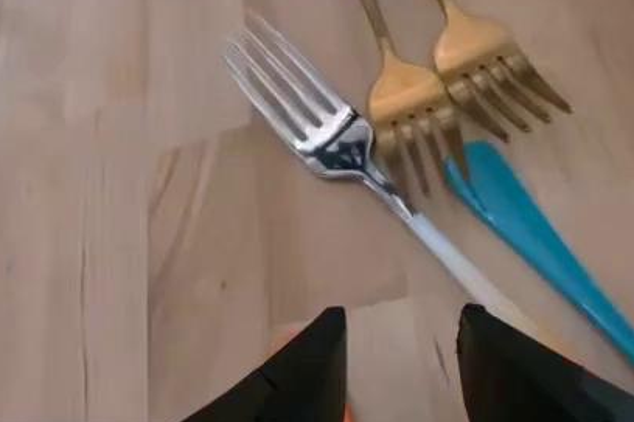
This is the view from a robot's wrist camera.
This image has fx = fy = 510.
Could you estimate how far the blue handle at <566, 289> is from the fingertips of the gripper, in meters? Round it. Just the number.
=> 0.05
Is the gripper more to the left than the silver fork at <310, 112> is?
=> Nope.
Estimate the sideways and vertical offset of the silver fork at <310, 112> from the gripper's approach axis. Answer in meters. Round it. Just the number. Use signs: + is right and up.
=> (-0.03, 0.04)
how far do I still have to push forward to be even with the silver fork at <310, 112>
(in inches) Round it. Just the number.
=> 3
